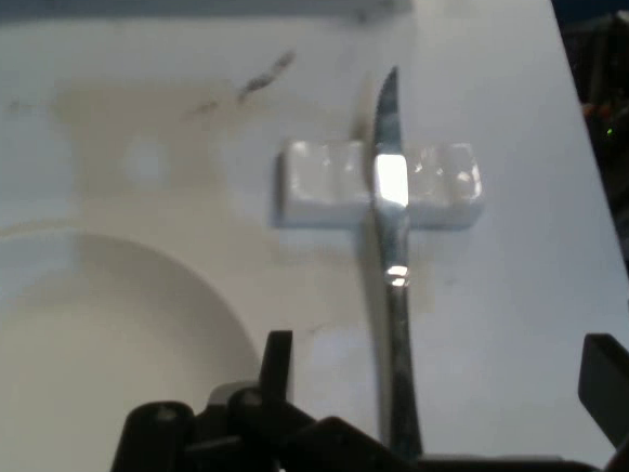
**Can you tell if the spot at pixel x=506, y=155 is closer to the camera than the spot at pixel x=102, y=462?**
No.

**Can you tell if the spot at pixel x=88, y=450 is closer to the camera than the spot at pixel x=371, y=198?**
Yes.

**What depth does the camera see the spot at pixel x=559, y=102 at? Use millimeters.**
389 mm.

**How far into the scene is the spot at pixel x=527, y=147, counting from the camera? Use millimeters.**
372 mm.

**how far away is the spot at pixel x=479, y=248 from the camera in this shot
Use millimeters.**
339 mm.

**Distance between the spot at pixel x=559, y=102 and the spot at pixel x=527, y=147 please
Use millimeters.**
41 mm.

**I want to know how far the spot at pixel x=479, y=248 is from the spot at pixel x=506, y=155. Use millimeters.**
63 mm.

